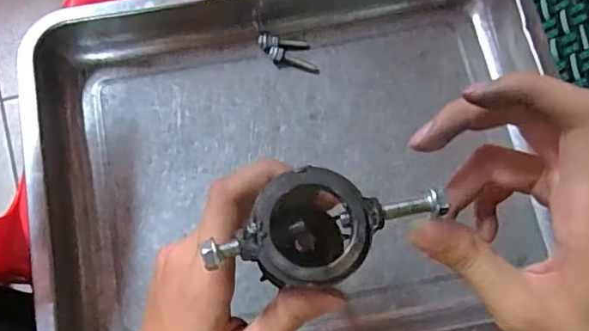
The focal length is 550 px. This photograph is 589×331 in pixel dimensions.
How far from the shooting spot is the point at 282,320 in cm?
25.4

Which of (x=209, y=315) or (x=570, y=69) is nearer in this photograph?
(x=209, y=315)

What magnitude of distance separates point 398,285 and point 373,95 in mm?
152

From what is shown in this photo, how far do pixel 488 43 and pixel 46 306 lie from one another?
15.46 inches

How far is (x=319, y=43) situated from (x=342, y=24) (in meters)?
0.026

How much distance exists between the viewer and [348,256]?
0.731 ft

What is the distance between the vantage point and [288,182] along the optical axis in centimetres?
23.0

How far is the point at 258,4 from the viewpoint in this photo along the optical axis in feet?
1.527

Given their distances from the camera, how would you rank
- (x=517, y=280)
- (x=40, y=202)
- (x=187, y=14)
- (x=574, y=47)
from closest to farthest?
(x=517, y=280) < (x=40, y=202) < (x=187, y=14) < (x=574, y=47)

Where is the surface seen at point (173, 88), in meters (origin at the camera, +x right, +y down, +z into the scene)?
(-0.100, -0.063, 0.448)

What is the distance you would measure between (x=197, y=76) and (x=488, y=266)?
0.296 metres

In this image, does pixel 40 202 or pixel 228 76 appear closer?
pixel 40 202

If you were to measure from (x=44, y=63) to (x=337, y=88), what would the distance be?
0.753ft

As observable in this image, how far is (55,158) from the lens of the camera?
395mm

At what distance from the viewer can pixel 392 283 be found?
1.365 feet

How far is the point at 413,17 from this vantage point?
481 mm

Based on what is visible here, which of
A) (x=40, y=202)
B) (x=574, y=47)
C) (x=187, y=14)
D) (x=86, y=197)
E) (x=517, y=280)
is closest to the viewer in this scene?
(x=517, y=280)

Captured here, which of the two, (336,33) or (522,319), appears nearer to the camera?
(522,319)

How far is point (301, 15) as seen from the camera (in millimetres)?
470

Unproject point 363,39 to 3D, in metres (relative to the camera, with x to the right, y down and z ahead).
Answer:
(0.057, -0.106, 0.468)

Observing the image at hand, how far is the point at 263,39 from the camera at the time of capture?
455mm

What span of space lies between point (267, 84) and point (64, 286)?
0.217 metres

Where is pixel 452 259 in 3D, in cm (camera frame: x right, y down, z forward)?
(6.5, 3.9, 23.2)
